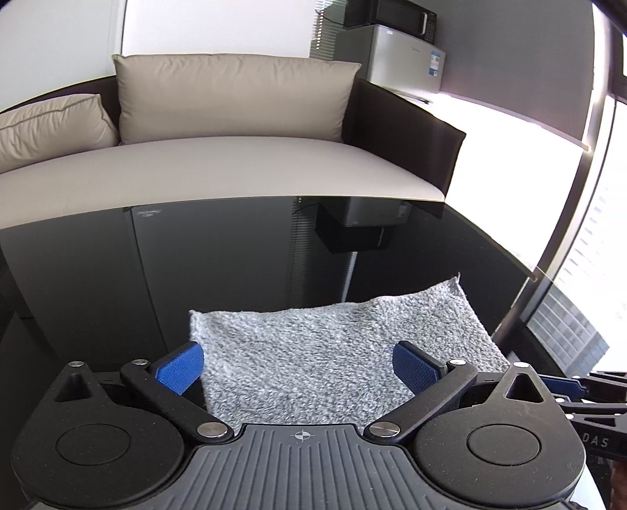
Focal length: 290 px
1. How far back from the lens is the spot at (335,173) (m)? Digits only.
0.717
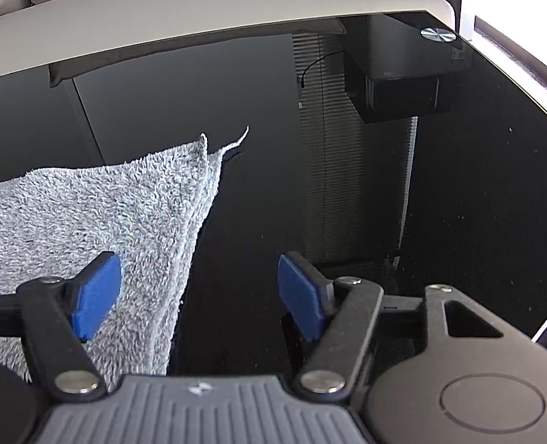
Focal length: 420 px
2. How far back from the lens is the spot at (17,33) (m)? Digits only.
0.717
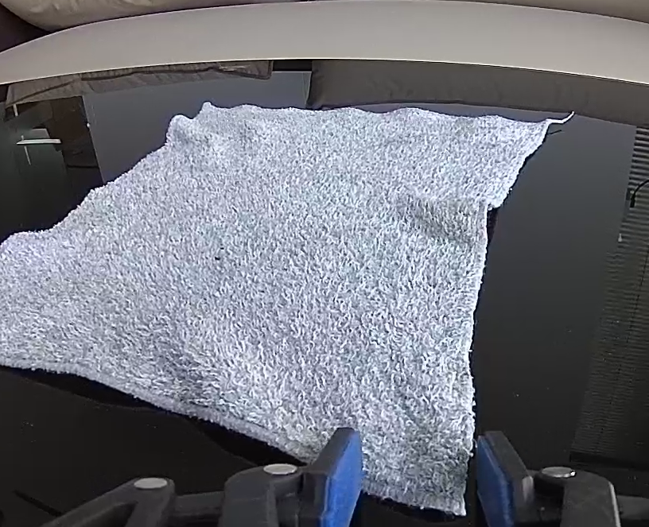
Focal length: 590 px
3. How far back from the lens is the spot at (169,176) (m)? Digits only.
0.366
